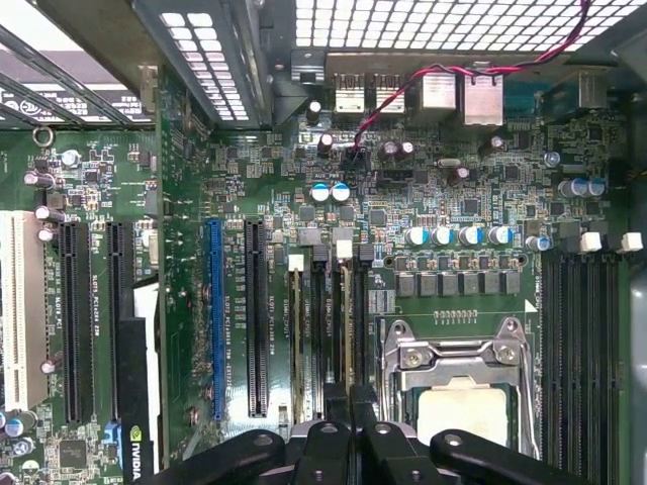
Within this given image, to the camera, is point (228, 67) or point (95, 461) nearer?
point (228, 67)

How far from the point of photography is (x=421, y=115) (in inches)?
6.88

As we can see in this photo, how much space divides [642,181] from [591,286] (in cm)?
5.6

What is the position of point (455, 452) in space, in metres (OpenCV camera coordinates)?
(0.031, 0.048, 0.094)

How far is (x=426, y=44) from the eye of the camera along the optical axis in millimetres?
152

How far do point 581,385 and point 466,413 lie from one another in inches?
2.46

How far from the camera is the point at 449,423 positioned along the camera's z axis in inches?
7.38

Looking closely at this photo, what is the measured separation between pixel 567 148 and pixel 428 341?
11.9cm

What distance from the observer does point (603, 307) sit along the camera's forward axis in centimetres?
19.6

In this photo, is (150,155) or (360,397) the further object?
(150,155)

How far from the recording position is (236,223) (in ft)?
0.618

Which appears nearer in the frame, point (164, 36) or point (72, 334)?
point (164, 36)

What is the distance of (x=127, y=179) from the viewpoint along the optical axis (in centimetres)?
18.5

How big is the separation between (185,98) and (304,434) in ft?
0.378

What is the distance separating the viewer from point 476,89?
0.538 ft

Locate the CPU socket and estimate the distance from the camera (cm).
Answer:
[460,404], 18.8 cm

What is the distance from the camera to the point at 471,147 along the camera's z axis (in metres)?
0.194

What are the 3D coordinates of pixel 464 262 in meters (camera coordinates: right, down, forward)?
(0.069, 0.007, 0.194)
